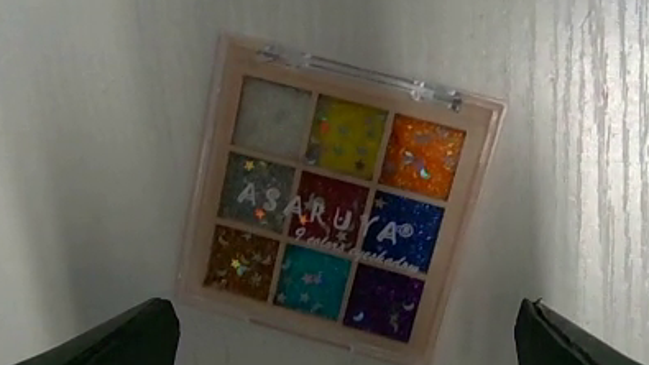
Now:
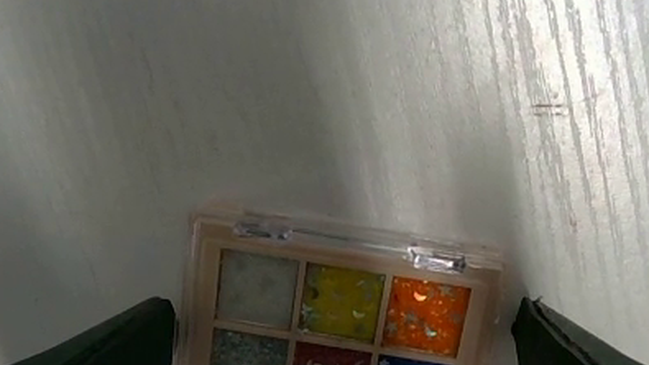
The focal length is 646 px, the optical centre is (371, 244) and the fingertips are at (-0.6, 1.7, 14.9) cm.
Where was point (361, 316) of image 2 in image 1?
[363, 151]
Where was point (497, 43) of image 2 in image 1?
out of view
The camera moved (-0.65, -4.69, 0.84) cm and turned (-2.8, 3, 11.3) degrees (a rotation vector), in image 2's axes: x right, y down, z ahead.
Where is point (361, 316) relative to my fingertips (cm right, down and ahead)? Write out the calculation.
In image 1: (363, 151)
Lens distortion: small
Corrected for the turn = (363, 151) rotated by (2.8, -3, -11.3) degrees = (308, 125)
Disparity in y = 125 − 316 = -191 px
Pixels from centre = 125 − 244 = -119 px
Depth = (focal length × move down − pixels from centre × move ahead) ÷ disparity = (646 × (-4.69) − (-119) × 0.84) ÷ (-191) = (-3029.74 − (-99.96)) ÷ (-191) = -2929.78 ÷ (-191) = 15.3 cm
Right of the camera = (x − centre x) × depth ÷ focal length = (361 − 371) × 15.3 ÷ 646 = -0.2 cm
Down from the camera = (y − centre y) × depth ÷ focal length = (316 − 244) × 15.3 ÷ 646 = 1.7 cm
Offset = (right, down, depth) − fingertips = (-0.2, 1.7, 15.3) − (-0.6, 1.7, 14.9) = (0.4, 0.0, 0.4) cm
Would closing now pinch that exact spot? yes
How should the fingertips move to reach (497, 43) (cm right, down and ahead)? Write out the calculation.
In image 1: out of view, so can't triangulate
Depth by eye ≈ 13.3 cm
Right of the camera = (x − centre x) × depth ÷ focal length = (497 − 371) × 13.3 ÷ 646 = 2.6 cm
Down from the camera = (y − centre y) × depth ÷ focal length = (43 − 244) × 13.3 ÷ 646 = -4.1 cm
Offset = (right, down, depth) − fingertips = (2.6, -4.1, 13.3) − (-0.6, 1.7, 14.9) = (3.2, -5.8, -1.6) cm
Would closing now pinch that exact spot? no
